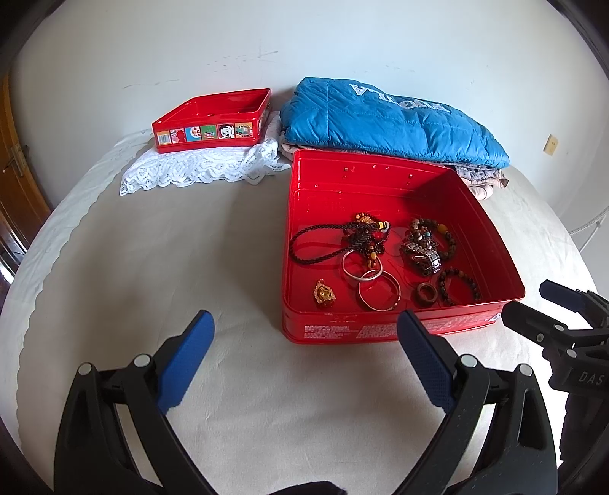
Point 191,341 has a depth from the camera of 85 mm.
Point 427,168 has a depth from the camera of 305 mm.
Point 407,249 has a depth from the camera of 270 mm.
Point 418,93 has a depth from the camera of 493 mm.
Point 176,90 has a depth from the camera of 478 mm.
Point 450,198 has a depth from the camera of 307 mm.
